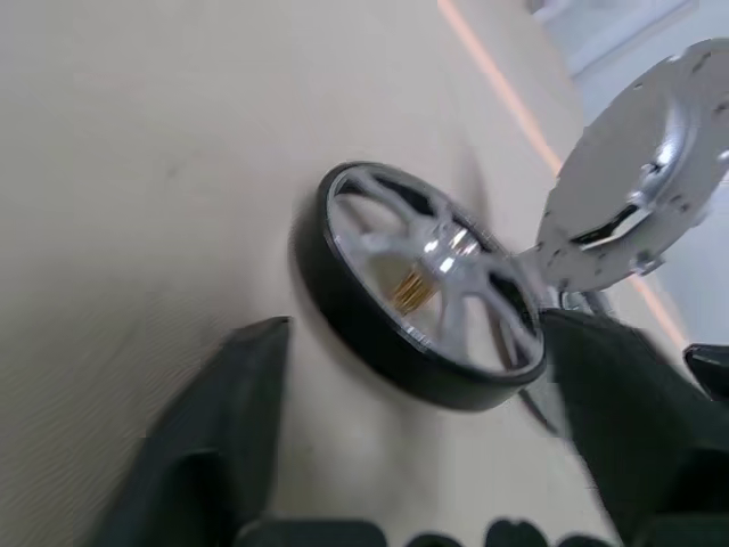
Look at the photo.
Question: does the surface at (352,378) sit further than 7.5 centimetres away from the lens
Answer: yes

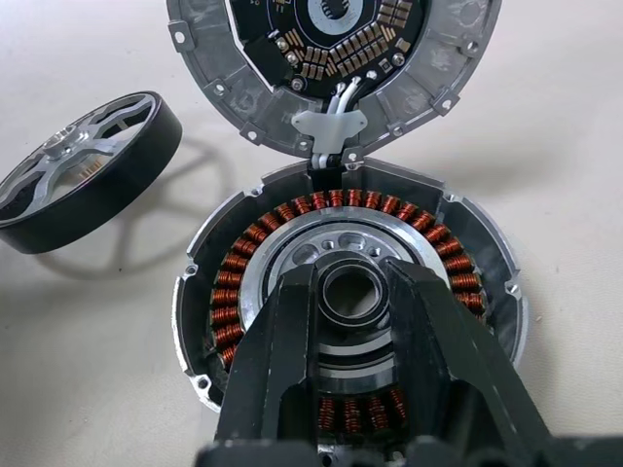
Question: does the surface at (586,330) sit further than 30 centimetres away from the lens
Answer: no

